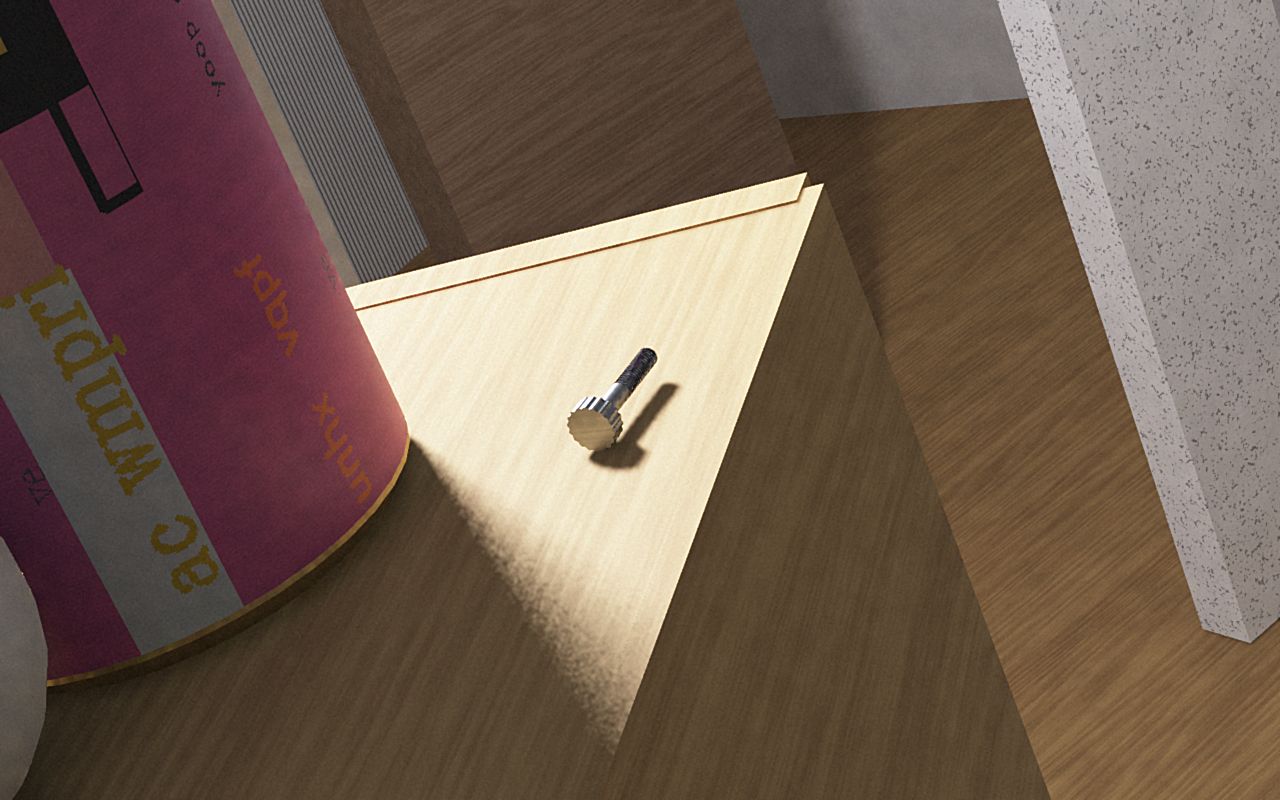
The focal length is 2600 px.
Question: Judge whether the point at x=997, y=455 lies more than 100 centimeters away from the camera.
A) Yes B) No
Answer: A) Yes

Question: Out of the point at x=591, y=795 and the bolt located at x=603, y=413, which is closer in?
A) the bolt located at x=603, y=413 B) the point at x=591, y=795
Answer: B) the point at x=591, y=795

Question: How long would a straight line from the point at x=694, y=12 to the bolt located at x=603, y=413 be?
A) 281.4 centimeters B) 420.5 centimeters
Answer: A) 281.4 centimeters

